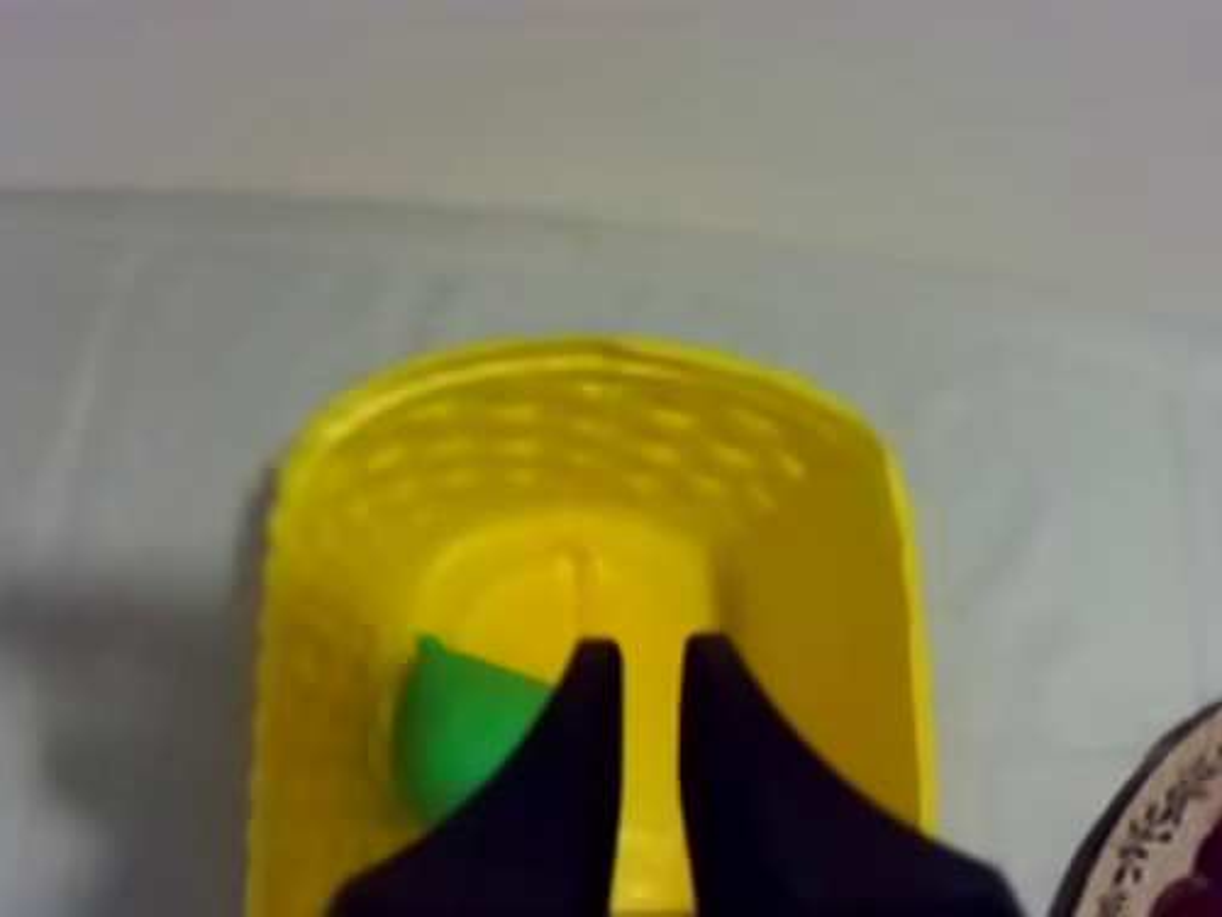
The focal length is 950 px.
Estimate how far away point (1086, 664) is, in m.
0.39
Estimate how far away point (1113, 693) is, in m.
0.39
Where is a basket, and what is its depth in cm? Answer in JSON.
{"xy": [547, 491], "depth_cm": 36.2}
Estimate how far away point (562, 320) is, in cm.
42.5
